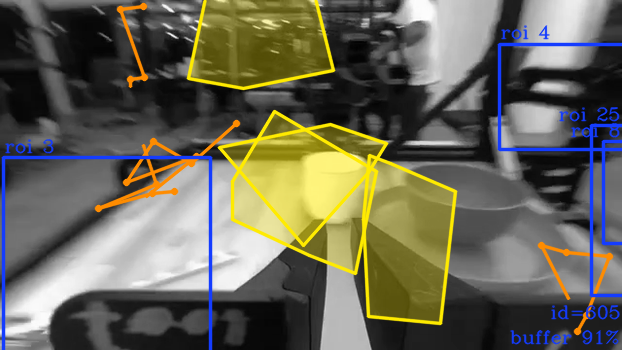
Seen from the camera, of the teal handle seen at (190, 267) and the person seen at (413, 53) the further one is the person.
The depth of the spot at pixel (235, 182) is 0.638 m.
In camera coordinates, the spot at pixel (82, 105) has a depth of 4.346 m.
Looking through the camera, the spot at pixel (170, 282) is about 0.354 m away.
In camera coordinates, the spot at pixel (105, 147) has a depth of 3.764 m.
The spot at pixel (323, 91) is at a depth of 0.563 m.
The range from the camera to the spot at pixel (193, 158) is 0.789 m.
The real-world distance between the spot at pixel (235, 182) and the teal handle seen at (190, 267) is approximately 0.286 m.
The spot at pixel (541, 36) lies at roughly 3.076 m from the camera.
